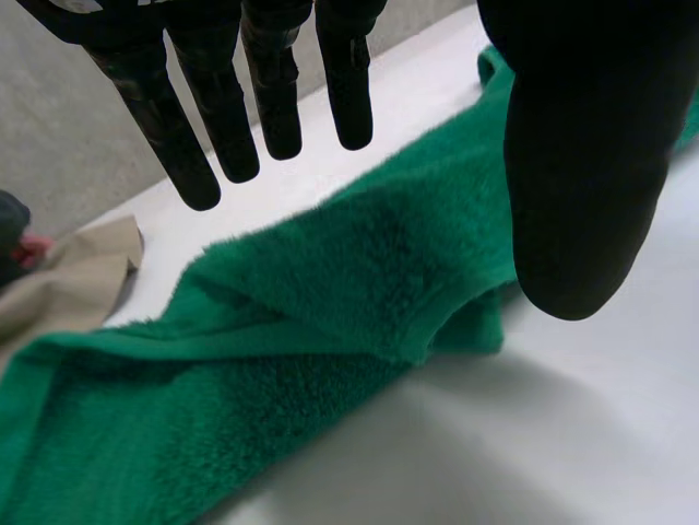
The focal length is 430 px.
What distance is pixel (127, 183) from the camera at (centimeters)? A rough figure will do. Just the number.

59

Tell me how far into the scene pixel (228, 197) sits, measured from the camera. (in centimeters) A rough figure will do. Just the number.

40

What's the depth to pixel (472, 42) (centimeters)? A rough figure will do. Just the number.

54

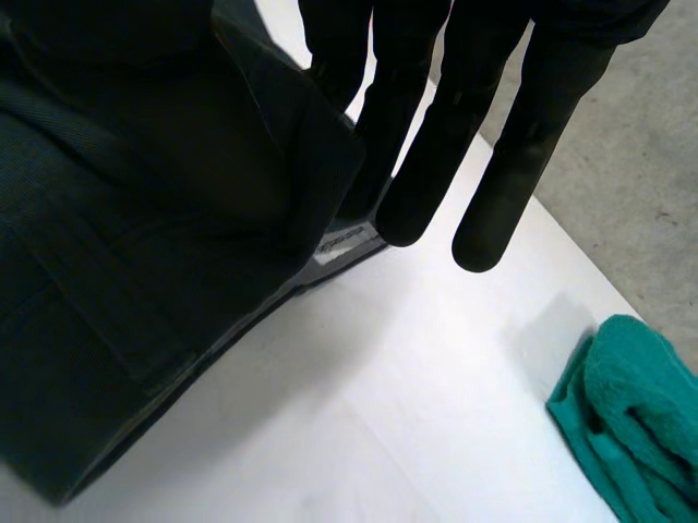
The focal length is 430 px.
What distance is pixel (285, 294) from the camera at (centimeters)? A rough figure will do. Just the number.

23

Tell me how far into the scene the small pale label at (344, 243) sits, measured from the camera. (in centimeters) A rough figure will do. Just the number.

29

What's the depth to pixel (326, 466) (centimeters)? A rough figure will do. Just the number.

19

